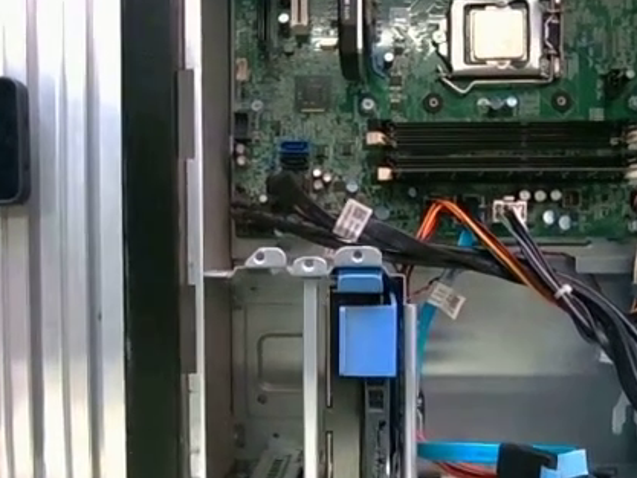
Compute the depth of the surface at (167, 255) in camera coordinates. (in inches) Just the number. 8.3
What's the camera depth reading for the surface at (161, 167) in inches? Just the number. 8.4
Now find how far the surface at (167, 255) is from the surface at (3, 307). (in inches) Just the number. 9.6
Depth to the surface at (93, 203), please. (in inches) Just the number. 15.6
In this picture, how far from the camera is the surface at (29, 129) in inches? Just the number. 15.7
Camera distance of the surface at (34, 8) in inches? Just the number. 15.9
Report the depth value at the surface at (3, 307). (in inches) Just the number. 15.6
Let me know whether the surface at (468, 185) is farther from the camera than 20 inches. Nope.
